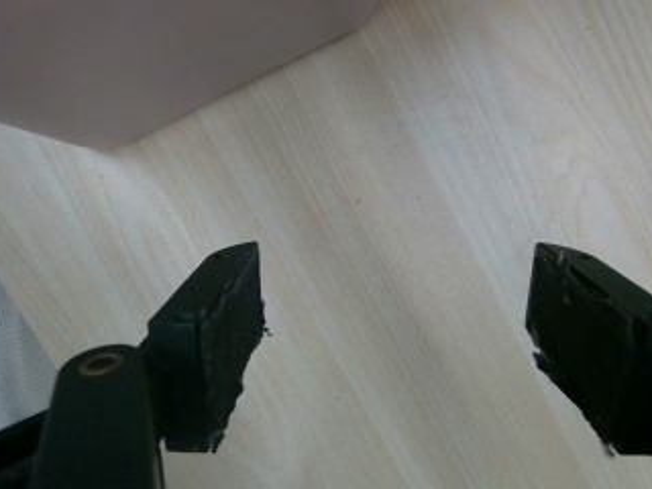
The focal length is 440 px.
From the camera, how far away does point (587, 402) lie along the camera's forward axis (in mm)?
75

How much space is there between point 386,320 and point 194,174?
0.11m

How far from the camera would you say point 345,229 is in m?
0.20

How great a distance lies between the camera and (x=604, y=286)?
74mm

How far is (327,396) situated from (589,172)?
0.17 metres

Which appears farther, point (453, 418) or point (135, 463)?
point (453, 418)

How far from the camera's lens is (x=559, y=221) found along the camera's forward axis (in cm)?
20.5

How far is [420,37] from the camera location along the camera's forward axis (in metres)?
0.20

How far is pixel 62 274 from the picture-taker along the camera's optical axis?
19.6 cm

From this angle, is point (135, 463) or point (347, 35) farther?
point (347, 35)

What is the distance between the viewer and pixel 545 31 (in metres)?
0.20

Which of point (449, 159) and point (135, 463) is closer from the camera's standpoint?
point (135, 463)

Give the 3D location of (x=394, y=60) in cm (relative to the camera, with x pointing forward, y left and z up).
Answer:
(19.8, -3.1, 8.3)

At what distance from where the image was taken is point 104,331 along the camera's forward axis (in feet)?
0.65

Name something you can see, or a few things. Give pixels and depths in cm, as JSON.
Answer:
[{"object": "pink box wall", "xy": [129, 62], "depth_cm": 12.6}]

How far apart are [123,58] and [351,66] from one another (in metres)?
0.10

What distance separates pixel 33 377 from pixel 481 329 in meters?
0.25

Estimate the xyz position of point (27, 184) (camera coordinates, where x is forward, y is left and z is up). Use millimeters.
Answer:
(194, 125, 25)
